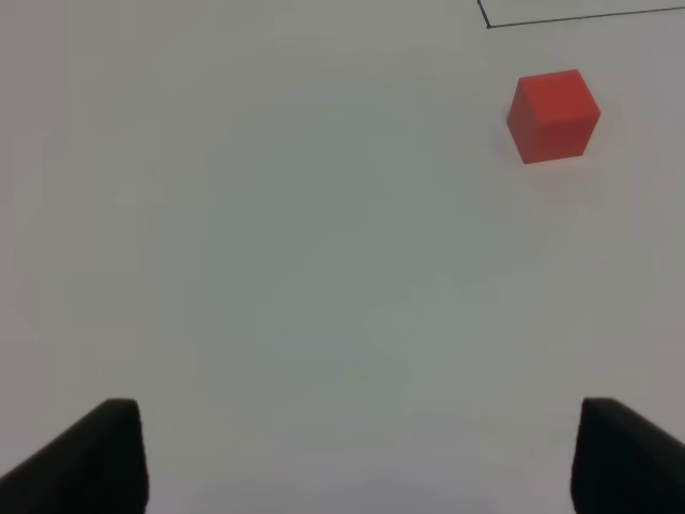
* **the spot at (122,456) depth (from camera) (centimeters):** 10.2
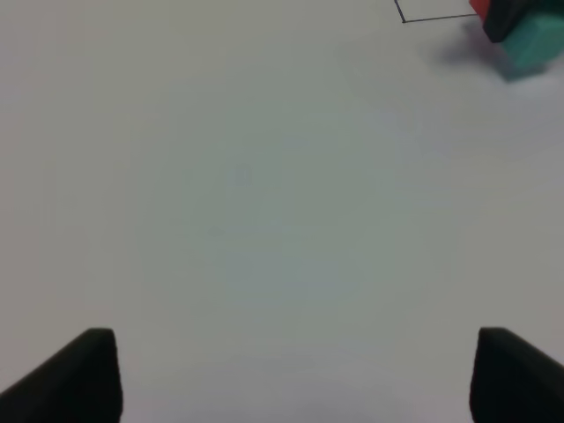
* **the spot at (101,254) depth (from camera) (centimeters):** 36.3
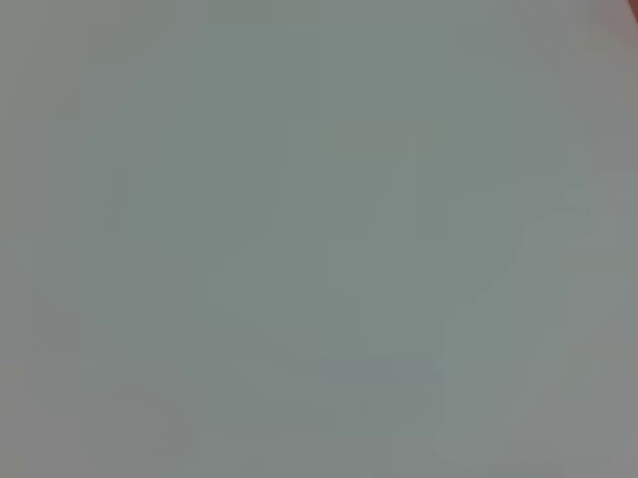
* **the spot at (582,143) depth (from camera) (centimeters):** 39.0
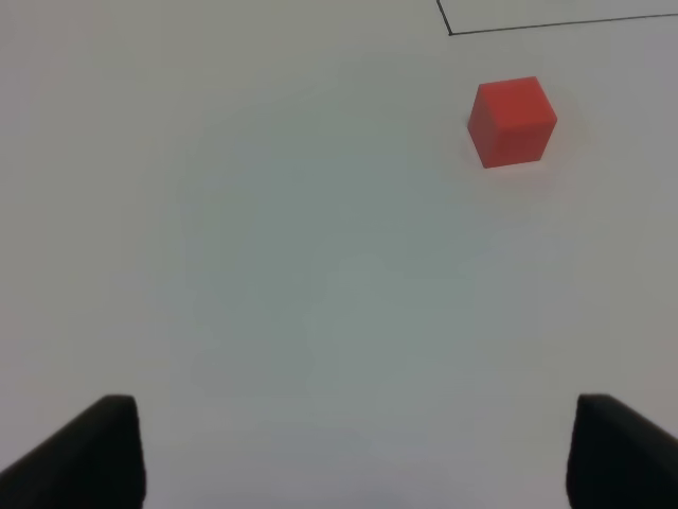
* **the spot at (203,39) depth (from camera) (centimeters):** 48.3
